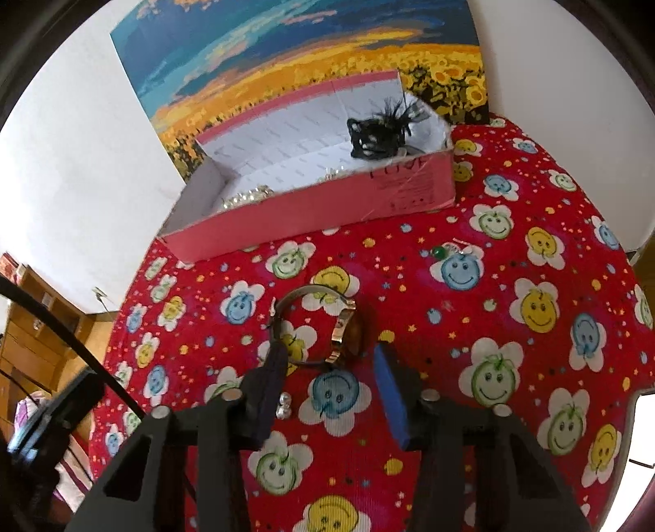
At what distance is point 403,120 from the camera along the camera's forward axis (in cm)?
20.3

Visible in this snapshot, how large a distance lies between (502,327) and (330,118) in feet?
0.931

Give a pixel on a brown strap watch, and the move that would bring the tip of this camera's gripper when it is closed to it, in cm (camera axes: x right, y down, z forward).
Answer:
[324, 327], offset (-0.4, -0.9, 2.6)

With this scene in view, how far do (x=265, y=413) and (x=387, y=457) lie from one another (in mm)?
70

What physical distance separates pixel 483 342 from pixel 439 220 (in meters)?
0.098

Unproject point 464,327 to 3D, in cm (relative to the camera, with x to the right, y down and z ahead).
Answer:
(7.7, 2.5, 12.6)

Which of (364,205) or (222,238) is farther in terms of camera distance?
(222,238)

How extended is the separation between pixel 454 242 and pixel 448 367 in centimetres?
8.7

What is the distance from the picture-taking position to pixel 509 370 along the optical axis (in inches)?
4.04

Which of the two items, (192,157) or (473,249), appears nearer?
(473,249)

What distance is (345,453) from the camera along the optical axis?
10.7 centimetres

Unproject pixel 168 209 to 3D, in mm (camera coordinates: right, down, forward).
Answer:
(-373, -174, 482)

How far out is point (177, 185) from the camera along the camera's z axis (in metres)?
0.429

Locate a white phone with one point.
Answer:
[639,458]

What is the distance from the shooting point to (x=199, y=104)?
25.8cm

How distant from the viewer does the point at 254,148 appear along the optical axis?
0.968 ft

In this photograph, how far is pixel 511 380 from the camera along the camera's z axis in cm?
9.9

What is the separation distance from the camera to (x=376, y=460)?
0.331ft

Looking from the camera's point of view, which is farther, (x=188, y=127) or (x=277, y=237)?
(x=188, y=127)
